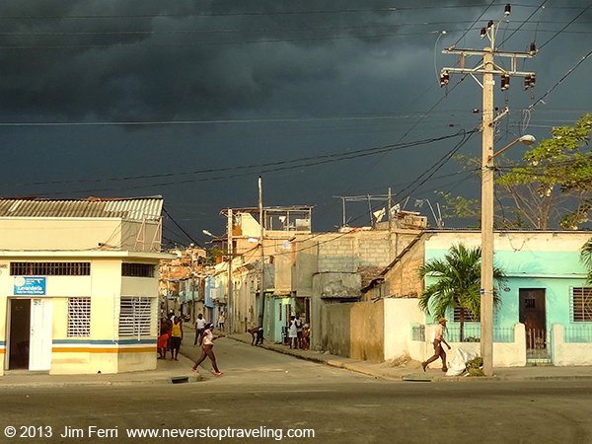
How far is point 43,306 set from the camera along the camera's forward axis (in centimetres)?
2755

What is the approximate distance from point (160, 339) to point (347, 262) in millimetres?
13640

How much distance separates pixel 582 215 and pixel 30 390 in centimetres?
3155

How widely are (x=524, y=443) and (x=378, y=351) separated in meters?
20.1

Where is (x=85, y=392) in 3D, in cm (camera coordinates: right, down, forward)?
(-513, 414, 2109)

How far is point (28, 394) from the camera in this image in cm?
2059

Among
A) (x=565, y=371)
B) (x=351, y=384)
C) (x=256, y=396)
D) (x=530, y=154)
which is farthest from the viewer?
(x=530, y=154)

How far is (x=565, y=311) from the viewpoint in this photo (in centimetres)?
3159

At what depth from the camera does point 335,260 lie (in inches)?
1811

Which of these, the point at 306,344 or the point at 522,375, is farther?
the point at 306,344

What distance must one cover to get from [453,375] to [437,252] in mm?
6602

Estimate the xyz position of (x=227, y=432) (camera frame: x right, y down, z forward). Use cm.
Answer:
(-104, 321, 1319)

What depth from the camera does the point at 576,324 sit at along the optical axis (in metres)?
31.5

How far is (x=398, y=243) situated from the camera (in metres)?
45.6

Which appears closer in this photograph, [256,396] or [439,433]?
[439,433]

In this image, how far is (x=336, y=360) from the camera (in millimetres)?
35125

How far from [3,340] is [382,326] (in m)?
13.3

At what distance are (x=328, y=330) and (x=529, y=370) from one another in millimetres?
14831

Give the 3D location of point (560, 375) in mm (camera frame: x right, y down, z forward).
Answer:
(7989, 4627, 26125)

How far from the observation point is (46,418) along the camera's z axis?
14.9m

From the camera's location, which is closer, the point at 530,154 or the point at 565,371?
the point at 565,371

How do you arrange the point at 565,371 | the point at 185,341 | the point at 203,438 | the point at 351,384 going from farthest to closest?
the point at 185,341 > the point at 565,371 > the point at 351,384 > the point at 203,438

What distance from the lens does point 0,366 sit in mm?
26938
